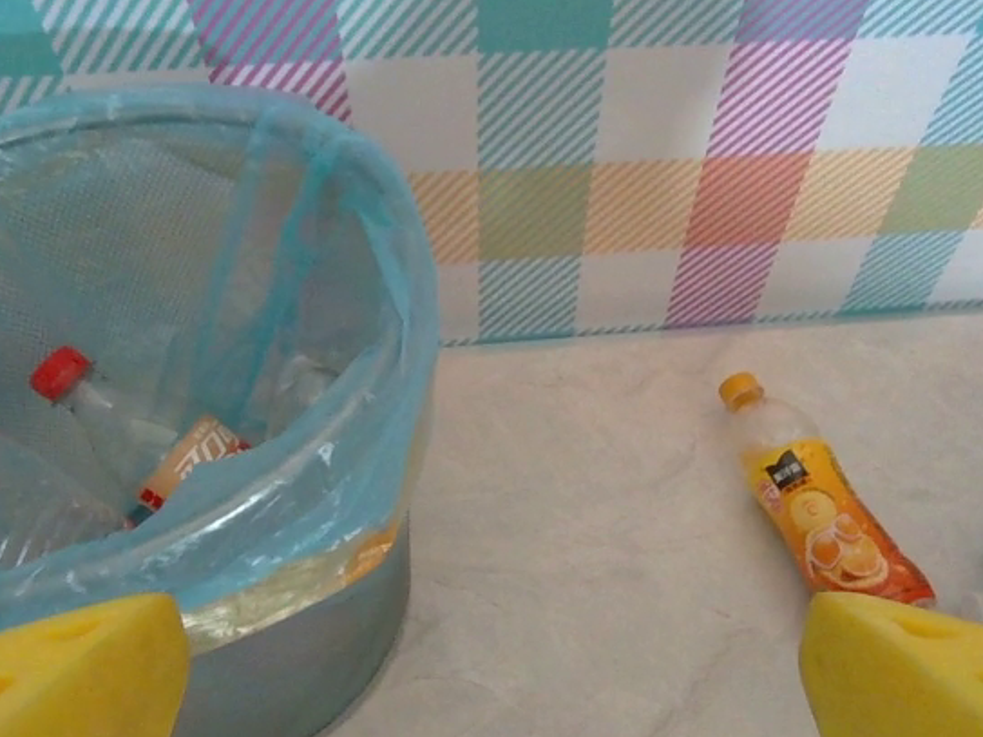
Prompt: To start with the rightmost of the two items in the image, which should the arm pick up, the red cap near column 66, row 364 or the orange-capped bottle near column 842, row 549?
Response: The orange-capped bottle.

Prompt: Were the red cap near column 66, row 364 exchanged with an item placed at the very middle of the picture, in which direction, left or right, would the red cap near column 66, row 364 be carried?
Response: Right.

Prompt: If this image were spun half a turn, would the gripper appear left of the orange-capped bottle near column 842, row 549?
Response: No.

